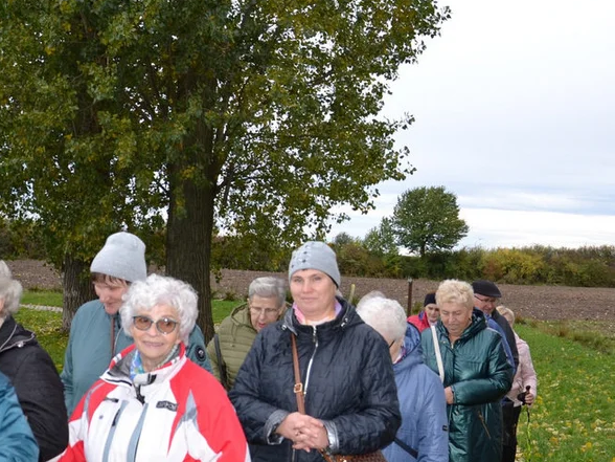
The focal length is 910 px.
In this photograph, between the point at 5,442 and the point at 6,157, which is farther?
the point at 6,157

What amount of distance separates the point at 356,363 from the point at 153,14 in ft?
34.8

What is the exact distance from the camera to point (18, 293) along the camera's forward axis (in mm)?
3976

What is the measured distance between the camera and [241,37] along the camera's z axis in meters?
15.6

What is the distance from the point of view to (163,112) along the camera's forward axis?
640 inches

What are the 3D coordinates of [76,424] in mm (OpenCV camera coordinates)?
(-958, 806, 3867)

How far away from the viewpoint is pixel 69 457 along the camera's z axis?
151 inches

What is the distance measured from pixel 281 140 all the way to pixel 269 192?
143 centimetres

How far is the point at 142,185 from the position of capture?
14.8m

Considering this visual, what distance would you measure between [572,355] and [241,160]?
12.6 meters

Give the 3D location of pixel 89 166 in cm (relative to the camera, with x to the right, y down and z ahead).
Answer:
(-354, -106, 1503)

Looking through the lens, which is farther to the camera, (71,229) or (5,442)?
(71,229)

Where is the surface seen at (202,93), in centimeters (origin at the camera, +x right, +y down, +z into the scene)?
(-181, -237, 1581)

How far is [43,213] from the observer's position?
15.6 metres

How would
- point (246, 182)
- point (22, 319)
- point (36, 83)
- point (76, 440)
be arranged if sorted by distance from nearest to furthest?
point (76, 440) → point (36, 83) → point (246, 182) → point (22, 319)

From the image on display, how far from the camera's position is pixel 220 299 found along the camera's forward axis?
34.6 meters

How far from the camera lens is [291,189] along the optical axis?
16.7m

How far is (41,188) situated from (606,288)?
5161 cm

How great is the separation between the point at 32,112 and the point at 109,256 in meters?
9.54

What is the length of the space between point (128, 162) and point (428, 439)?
9832mm

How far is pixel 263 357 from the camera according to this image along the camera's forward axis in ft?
13.7

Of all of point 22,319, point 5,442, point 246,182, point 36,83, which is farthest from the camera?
point 22,319

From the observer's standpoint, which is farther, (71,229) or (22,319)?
(22,319)
